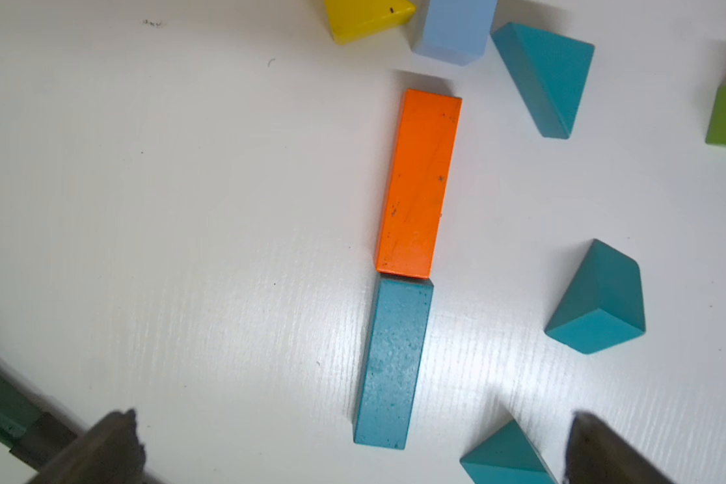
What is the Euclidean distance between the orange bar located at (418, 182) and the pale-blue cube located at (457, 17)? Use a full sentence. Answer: The distance separating the orange bar located at (418, 182) and the pale-blue cube located at (457, 17) is roughly 7.5 centimetres.
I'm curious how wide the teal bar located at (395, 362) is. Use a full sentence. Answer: The span of the teal bar located at (395, 362) from edge to edge is 3.1 centimetres.
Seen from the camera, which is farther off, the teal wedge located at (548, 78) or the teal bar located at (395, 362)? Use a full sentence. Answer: From the camera's viewpoint, the farther of the teal wedge located at (548, 78) and the teal bar located at (395, 362) is the teal bar.
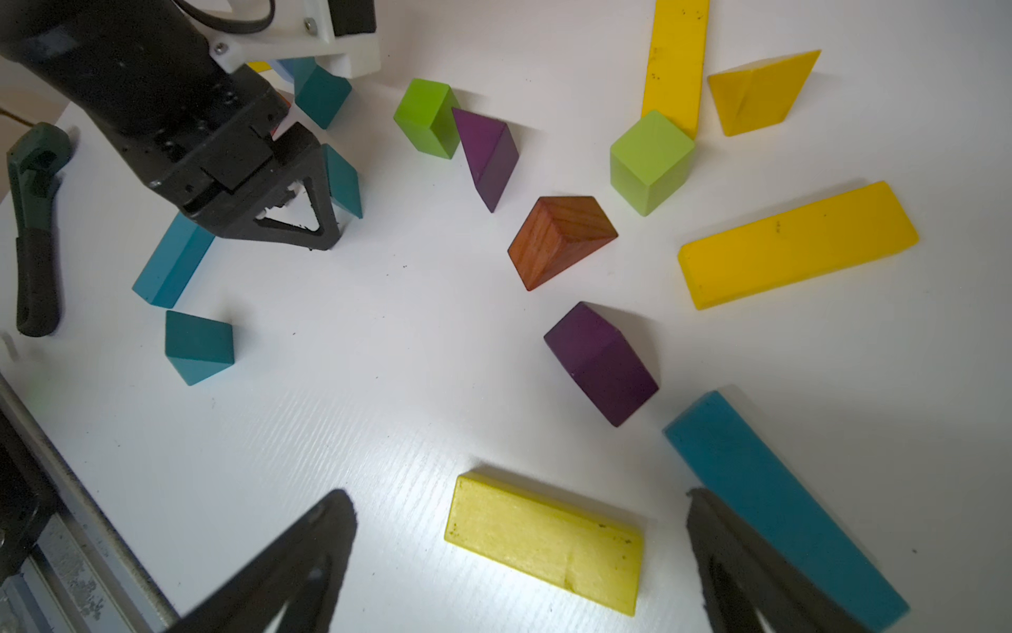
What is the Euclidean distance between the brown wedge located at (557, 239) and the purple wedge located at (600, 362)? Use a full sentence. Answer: The distance separating the brown wedge located at (557, 239) and the purple wedge located at (600, 362) is roughly 6.0 centimetres.
